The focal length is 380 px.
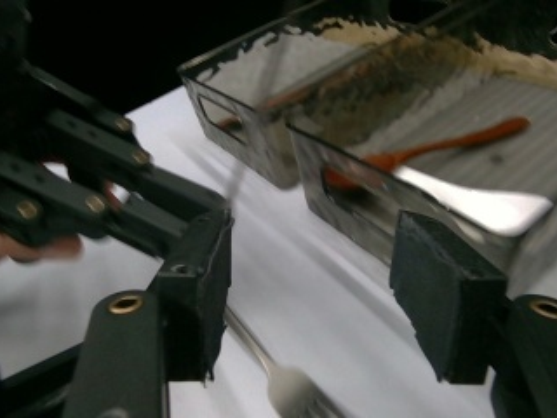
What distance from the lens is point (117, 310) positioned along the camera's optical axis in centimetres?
6.4

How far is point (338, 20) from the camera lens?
1.478 ft

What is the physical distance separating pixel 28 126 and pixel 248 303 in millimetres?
155

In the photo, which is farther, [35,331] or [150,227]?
[35,331]

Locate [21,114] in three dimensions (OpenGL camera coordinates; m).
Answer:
(-0.112, 0.041, -0.162)

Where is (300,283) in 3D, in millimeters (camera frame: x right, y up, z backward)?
(14, -48, -246)

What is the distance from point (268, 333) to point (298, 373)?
1.23 inches

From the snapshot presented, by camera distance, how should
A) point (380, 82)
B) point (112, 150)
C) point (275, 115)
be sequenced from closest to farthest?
point (112, 150), point (275, 115), point (380, 82)

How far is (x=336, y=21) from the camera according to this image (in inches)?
17.72

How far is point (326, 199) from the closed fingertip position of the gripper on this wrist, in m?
0.15

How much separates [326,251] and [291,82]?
0.862ft

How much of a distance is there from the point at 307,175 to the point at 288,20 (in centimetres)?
23.8

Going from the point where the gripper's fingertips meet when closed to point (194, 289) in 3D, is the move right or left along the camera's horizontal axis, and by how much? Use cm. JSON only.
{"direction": "left", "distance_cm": 2.3}

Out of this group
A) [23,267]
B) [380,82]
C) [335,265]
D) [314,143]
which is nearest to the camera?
[314,143]

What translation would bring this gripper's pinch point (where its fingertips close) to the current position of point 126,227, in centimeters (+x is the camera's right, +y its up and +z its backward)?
(-6.8, -0.1, -3.7)

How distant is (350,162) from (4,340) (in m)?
0.27

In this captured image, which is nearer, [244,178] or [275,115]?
[275,115]

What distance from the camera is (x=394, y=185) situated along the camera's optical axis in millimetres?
184

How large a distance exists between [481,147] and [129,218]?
0.886 ft

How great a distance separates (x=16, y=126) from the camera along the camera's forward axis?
160mm

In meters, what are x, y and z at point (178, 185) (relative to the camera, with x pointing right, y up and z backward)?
(-0.044, 0.010, -0.165)

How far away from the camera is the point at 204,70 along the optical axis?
1.248 feet

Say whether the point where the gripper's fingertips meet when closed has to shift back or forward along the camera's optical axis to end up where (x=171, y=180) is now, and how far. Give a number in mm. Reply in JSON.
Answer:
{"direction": "forward", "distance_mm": 54}

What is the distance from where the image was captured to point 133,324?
0.06 metres

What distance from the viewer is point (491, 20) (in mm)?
330

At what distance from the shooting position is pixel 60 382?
0.200 feet

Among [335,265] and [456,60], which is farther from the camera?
[456,60]
